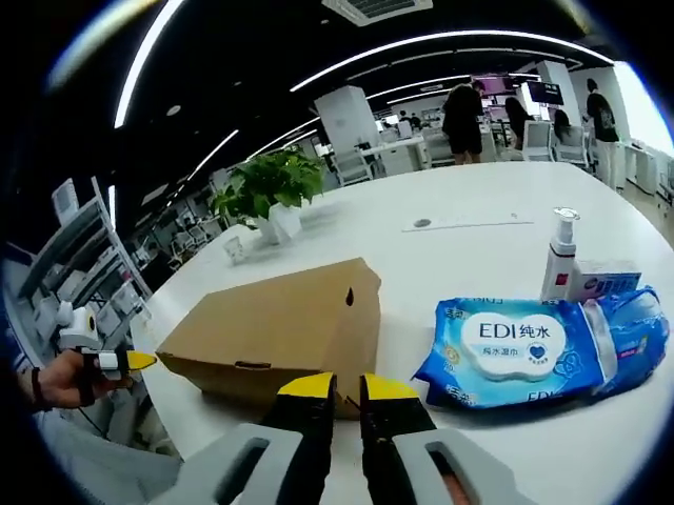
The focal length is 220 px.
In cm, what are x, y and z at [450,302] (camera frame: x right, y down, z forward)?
(10.7, 3.4, 21.2)

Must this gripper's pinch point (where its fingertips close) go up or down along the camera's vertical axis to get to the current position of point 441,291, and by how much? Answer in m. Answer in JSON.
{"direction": "up", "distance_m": 0.025}

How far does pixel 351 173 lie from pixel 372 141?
2162mm

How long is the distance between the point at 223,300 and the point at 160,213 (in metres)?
6.255

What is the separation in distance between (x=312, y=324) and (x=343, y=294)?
0.044 m

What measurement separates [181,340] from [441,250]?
0.425 meters

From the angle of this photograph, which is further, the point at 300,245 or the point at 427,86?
the point at 427,86

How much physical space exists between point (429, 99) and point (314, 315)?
274.02 inches

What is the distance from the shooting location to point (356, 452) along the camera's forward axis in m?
0.152

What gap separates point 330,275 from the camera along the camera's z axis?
23.2 centimetres

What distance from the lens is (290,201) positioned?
615mm

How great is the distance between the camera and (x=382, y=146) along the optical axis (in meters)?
2.874

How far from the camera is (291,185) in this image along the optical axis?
2.036ft

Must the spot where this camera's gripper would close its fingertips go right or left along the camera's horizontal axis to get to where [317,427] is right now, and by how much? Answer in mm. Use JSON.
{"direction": "left", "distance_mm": 21}

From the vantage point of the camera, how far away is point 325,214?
2.657 feet

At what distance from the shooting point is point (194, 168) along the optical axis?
4354mm

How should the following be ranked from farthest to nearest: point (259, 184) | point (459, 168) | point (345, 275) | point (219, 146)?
point (219, 146)
point (459, 168)
point (259, 184)
point (345, 275)

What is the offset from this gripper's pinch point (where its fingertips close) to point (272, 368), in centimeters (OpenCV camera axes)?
(-6.2, 1.2, 0.7)

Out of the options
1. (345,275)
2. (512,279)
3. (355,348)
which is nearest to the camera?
(355,348)

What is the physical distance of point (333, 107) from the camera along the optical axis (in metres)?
4.248

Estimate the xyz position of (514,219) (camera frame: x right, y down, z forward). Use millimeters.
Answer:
(342, -103, 352)

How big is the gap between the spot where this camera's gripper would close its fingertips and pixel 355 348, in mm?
57

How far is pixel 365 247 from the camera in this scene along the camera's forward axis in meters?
0.470

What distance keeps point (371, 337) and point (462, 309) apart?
9.9 centimetres

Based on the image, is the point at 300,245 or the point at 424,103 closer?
the point at 300,245

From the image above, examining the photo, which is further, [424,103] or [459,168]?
[424,103]

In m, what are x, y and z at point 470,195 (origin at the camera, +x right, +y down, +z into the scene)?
(0.337, -0.205, 0.517)
